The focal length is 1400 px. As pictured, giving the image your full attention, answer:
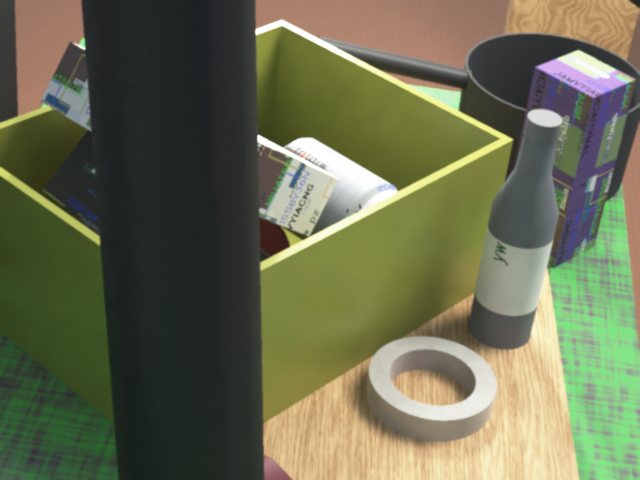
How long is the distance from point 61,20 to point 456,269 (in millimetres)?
2044

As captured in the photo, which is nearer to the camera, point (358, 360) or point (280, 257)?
point (280, 257)

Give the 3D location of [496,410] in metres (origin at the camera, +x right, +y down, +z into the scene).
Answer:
(0.155, 0.150, 1.230)

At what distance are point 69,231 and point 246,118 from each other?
454 mm

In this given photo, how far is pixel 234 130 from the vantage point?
0.681 m

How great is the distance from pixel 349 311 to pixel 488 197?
190 millimetres

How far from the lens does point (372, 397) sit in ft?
3.965

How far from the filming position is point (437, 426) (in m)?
1.179

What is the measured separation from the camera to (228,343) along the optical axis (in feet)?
2.393

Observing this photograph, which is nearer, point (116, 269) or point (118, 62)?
point (118, 62)

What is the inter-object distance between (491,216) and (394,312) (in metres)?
0.123

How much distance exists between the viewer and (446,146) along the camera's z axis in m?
1.335

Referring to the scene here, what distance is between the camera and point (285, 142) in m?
1.496

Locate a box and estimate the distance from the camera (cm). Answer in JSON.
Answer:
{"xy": [581, 142], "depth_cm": 133.6}

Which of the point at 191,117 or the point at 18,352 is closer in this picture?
the point at 191,117

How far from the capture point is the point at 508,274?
49.40 inches

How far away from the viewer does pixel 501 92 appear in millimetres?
1635

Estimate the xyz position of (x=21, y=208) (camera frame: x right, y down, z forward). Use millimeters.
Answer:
(-245, -26, 1147)
